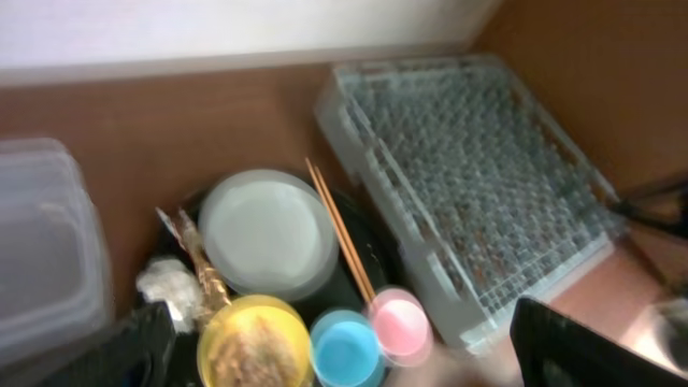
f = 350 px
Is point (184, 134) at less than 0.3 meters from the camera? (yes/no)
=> No.
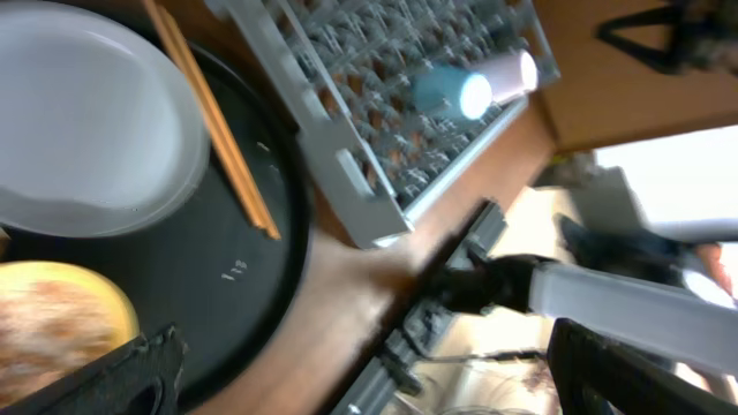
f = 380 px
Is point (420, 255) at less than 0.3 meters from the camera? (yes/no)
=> No.
